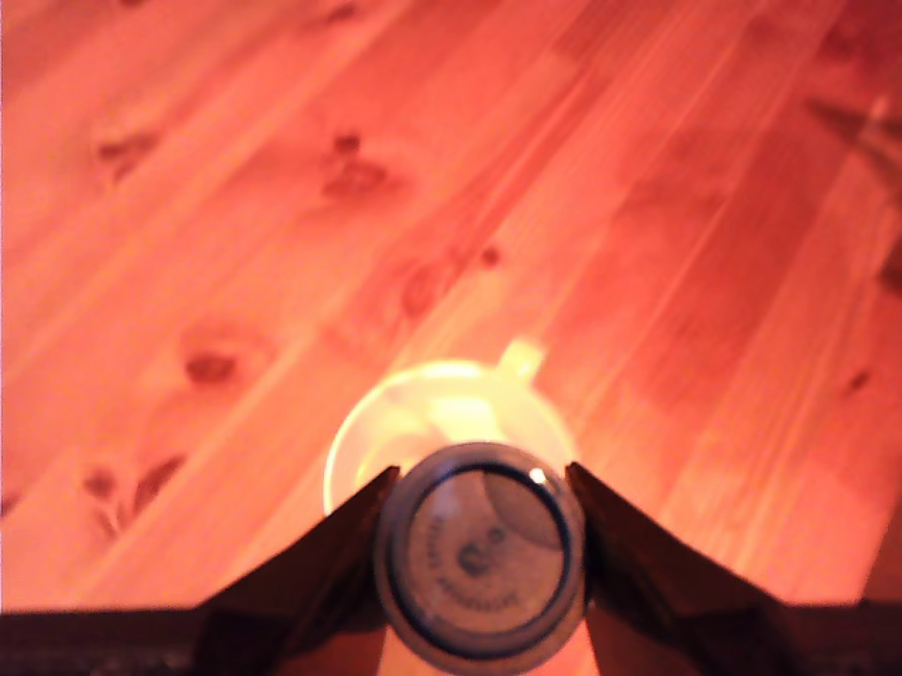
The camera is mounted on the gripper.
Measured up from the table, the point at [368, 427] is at 2.6 inches.
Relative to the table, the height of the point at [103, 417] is 0.0 inches.
